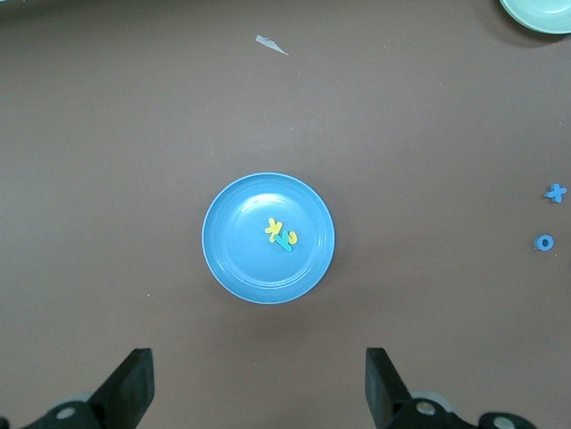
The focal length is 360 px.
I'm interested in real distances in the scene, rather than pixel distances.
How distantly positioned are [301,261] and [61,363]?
1.384ft

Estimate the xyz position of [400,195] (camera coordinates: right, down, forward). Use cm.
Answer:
(17.7, -2.9, 55.9)

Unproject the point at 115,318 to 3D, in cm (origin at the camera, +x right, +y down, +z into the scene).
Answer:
(-27.0, 16.6, 56.8)

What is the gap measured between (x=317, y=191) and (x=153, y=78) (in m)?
0.30

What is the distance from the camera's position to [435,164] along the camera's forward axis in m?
0.56

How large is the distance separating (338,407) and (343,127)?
0.45 meters

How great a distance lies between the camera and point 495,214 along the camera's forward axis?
56.1 cm

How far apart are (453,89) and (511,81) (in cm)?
9.0

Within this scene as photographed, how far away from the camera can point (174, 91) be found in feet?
1.80

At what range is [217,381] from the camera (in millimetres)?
575

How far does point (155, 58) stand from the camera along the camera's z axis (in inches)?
21.44

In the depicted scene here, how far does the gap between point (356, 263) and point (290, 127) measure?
0.767 feet

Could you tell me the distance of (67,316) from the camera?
0.57 metres

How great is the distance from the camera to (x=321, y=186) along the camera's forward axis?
558mm

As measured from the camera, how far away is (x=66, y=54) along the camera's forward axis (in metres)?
0.54

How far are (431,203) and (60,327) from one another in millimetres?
621

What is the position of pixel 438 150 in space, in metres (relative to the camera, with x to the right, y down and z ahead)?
(0.235, -0.098, 0.555)

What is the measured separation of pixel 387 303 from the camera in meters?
0.57
